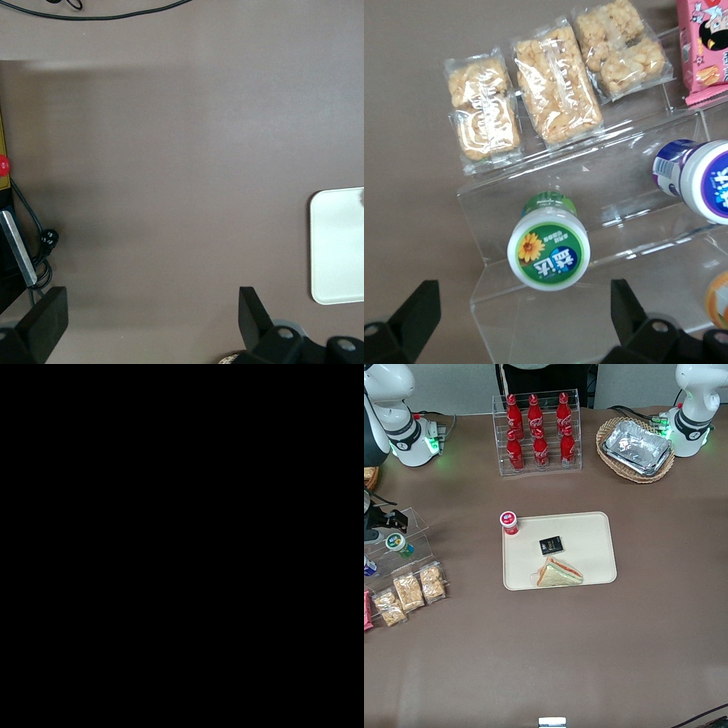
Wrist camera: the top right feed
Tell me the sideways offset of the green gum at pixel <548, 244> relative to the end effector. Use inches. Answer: 0.4 to the right
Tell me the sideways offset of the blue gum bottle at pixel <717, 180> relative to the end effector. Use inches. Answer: 4.6 to the right
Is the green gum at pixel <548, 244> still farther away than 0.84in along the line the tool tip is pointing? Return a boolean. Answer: True
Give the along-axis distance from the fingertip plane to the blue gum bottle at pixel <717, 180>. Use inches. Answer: 1.4
